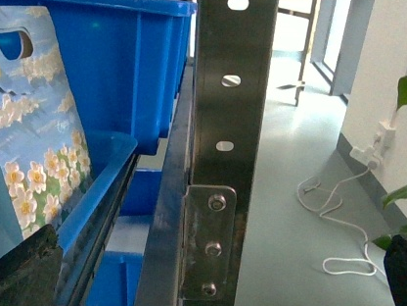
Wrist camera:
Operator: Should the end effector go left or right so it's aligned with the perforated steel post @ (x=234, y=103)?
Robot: right
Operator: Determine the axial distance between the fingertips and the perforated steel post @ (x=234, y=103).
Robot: 164 millimeters
